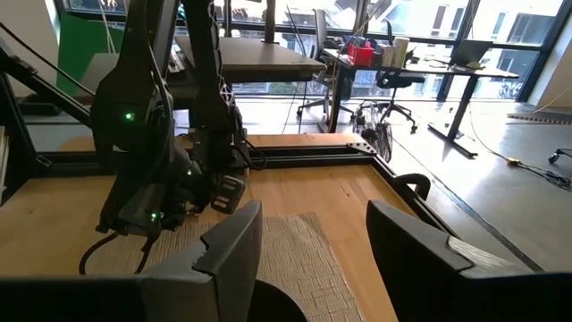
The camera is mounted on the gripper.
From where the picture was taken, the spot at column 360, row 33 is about 337 cm away.
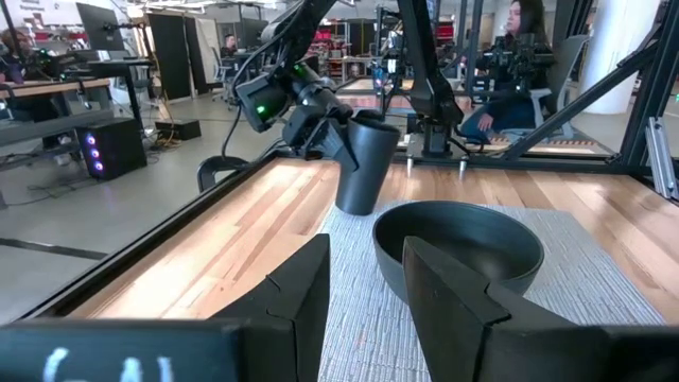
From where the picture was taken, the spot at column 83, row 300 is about 36 cm away.
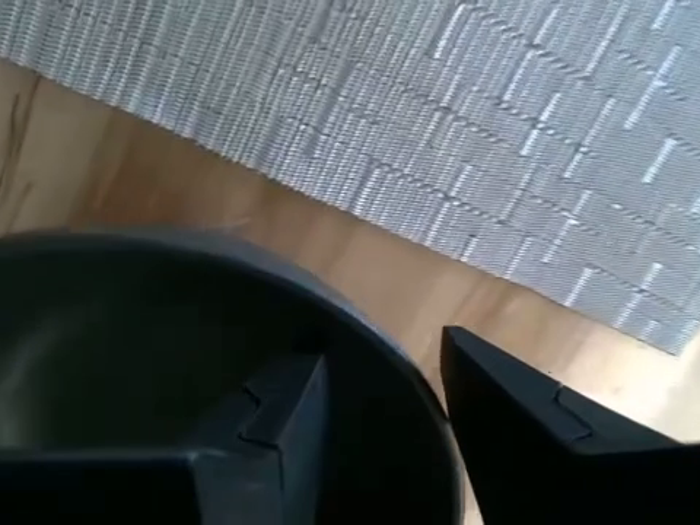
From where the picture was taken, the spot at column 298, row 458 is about 7 cm away.
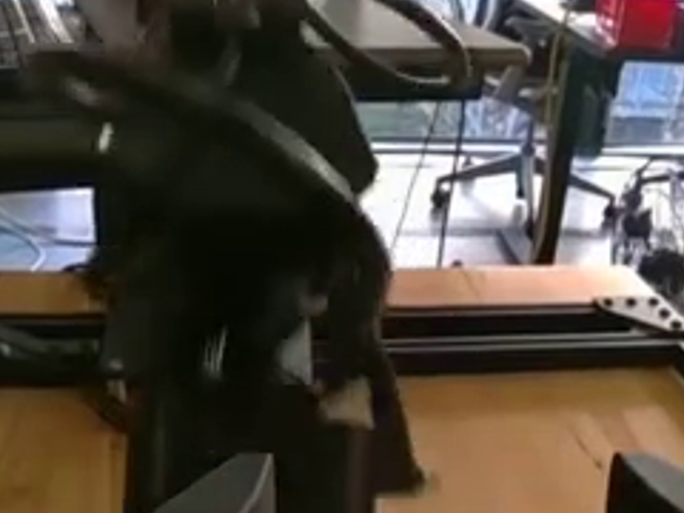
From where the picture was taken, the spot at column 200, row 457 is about 23 cm away.
